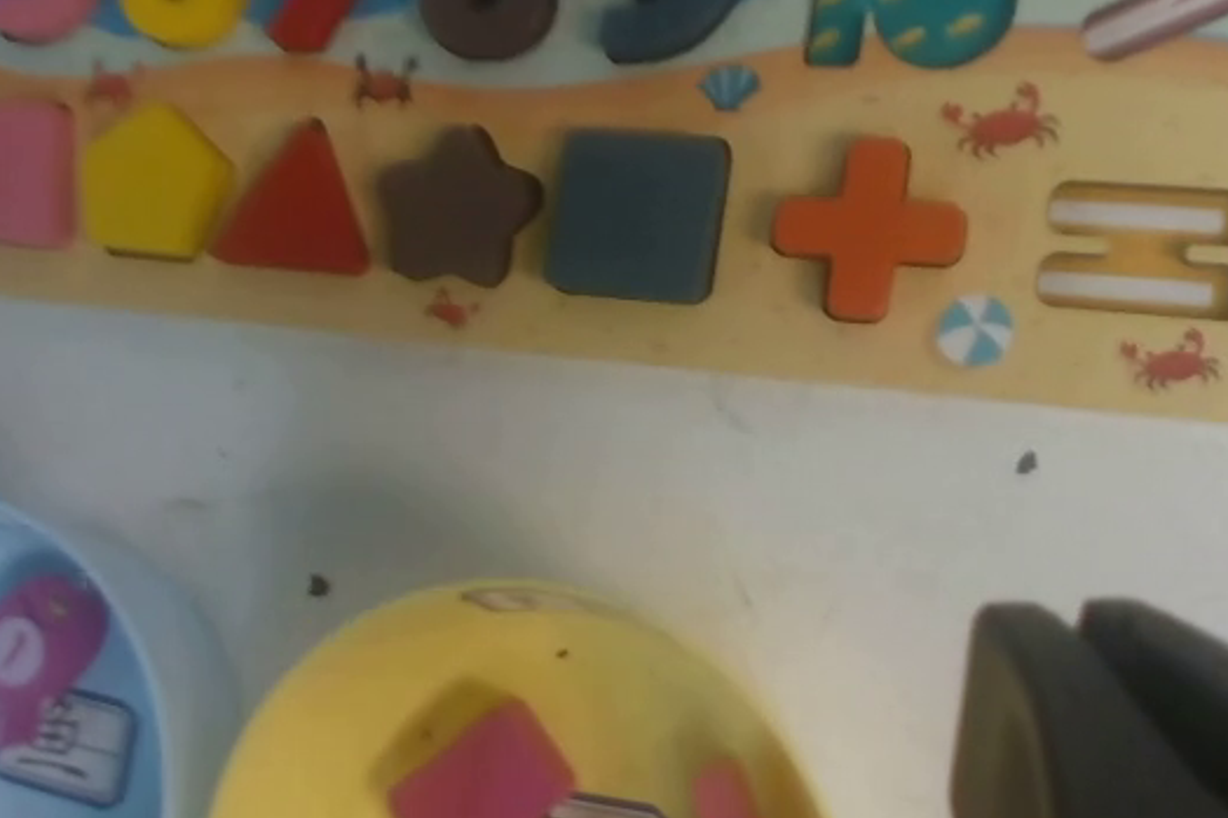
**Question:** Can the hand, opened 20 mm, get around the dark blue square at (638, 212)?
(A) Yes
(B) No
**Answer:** (B) No

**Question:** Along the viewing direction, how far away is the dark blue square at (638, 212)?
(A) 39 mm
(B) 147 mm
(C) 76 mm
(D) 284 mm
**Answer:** (D) 284 mm

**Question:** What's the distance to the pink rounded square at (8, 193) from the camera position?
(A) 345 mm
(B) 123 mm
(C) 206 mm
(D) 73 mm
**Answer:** (A) 345 mm

